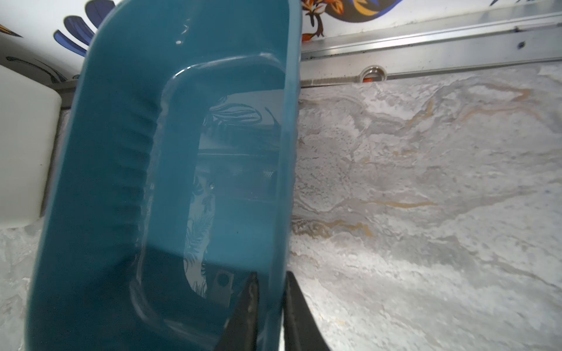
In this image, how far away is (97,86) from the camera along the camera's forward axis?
15.3cm

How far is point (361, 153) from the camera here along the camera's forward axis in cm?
14.0

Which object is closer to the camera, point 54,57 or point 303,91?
point 303,91

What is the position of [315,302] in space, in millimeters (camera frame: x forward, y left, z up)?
(132, -29, -82)

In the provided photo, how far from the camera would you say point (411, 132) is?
0.436 ft

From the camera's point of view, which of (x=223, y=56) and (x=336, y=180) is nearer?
(x=336, y=180)

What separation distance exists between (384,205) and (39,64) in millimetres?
429

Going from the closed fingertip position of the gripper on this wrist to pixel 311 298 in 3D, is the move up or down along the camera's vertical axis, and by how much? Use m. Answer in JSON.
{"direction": "down", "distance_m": 0.030}

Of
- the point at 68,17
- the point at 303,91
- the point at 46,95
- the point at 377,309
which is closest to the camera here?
the point at 377,309

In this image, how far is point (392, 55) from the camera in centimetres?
14.7

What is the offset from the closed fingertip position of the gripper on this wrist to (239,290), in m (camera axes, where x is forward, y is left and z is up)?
(0.047, 0.024, -0.030)

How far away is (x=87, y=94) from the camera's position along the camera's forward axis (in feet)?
0.48

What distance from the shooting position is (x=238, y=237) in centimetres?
14.7

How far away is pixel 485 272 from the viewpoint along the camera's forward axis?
110mm

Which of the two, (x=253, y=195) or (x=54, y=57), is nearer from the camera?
(x=253, y=195)

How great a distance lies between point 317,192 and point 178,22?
6.14 inches

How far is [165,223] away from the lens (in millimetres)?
172

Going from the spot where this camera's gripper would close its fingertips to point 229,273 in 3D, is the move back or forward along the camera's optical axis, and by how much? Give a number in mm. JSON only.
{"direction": "forward", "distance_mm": 51}

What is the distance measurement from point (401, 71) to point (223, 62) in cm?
14.6

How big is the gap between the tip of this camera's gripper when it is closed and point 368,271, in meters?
0.07

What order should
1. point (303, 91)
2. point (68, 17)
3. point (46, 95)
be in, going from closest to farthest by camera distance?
point (303, 91), point (68, 17), point (46, 95)

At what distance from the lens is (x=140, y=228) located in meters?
0.18

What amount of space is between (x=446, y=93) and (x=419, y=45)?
39mm

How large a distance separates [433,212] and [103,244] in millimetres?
237

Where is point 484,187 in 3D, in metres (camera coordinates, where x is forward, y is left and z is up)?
(0.116, -0.126, -0.009)

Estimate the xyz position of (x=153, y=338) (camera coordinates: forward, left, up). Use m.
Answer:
(0.147, 0.089, -0.117)

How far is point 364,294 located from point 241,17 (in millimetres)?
190
